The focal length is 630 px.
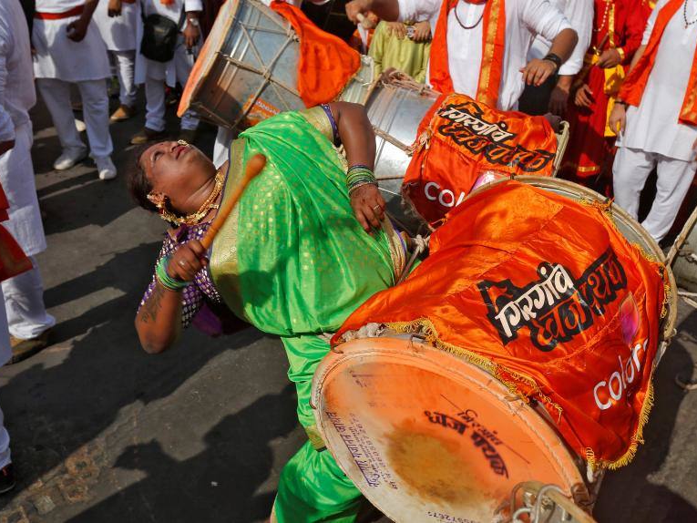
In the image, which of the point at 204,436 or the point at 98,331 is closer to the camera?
the point at 204,436

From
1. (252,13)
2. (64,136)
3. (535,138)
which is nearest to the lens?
(535,138)

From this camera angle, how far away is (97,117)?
536 centimetres

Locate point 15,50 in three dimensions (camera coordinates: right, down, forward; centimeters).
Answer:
(-170, -107, 323)

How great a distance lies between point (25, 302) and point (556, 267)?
3011 millimetres

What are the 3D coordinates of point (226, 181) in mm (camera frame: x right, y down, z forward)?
(-432, -282, 2237)

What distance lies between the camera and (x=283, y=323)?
2.20m

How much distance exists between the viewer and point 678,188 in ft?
13.1

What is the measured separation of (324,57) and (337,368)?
2379mm

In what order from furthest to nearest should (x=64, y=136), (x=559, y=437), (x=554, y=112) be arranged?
(x=64, y=136)
(x=554, y=112)
(x=559, y=437)

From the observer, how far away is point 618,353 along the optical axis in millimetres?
1754

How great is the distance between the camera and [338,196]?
226 cm

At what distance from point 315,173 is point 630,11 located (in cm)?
365

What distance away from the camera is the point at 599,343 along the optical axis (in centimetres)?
171

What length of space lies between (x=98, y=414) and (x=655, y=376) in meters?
3.05

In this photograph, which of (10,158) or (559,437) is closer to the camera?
(559,437)

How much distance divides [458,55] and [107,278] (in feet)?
8.98

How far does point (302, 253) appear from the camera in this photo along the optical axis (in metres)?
2.14

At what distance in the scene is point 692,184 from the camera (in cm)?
416

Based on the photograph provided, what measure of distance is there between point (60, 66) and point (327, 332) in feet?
13.1

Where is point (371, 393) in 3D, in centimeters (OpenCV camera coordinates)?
(7, 38, 183)

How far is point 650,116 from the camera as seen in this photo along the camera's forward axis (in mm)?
3945

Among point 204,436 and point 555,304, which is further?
point 204,436
